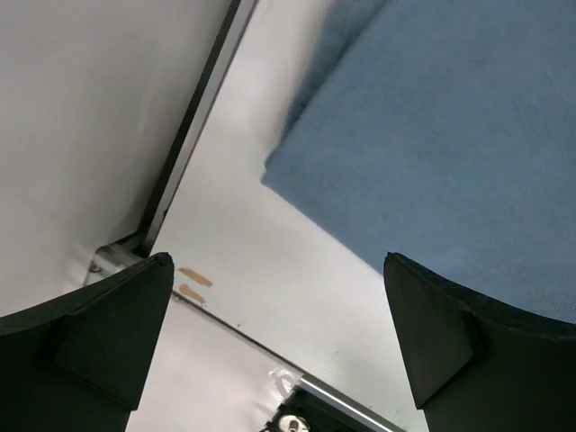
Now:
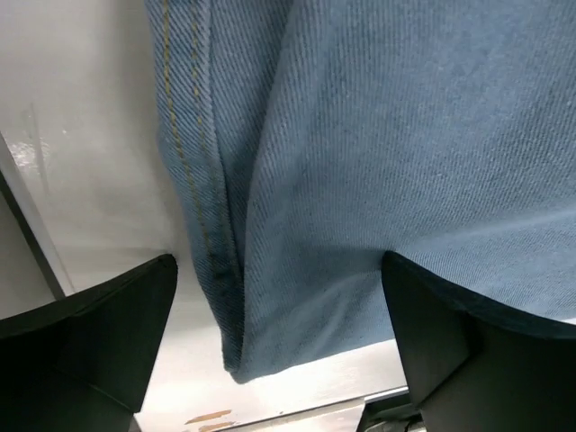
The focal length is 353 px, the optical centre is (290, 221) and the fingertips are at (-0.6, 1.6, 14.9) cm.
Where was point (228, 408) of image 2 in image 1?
[212, 279]
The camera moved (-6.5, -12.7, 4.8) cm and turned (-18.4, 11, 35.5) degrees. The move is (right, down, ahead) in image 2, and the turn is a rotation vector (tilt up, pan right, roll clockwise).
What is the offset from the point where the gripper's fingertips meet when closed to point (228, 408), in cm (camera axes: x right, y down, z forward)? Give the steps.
Same point in image 1: (212, 279)
Lens distortion: small
Without the rotation = (212, 279) rotated by (18.4, -11, -35.5) degrees = (160, 229)
Shift in y = 229 − 408 = -179 px
Pixels from centre = 229 − 221 = 8 px
Depth = (focal length × move down − pixels from centre × move ahead) / shift = (353 × (-12.7) − 8 × 4.8) / (-179) = (-4483.1 − 38.4) / (-179) = -4521.5 / (-179) = 25.3 cm
Right of the camera = (x − centre x) × depth / focal length = (228 − 290) × 25.3 / 353 = -4.4 cm
Down from the camera = (y − centre y) × depth / focal length = (408 − 221) × 25.3 / 353 = 13.4 cm
From the fingertips = (right, down, depth) − fingertips = (-4.4, 13.4, 25.3) − (-0.6, 1.6, 14.9) = (-3.8, 11.8, 10.4) cm
Between the fingers? no
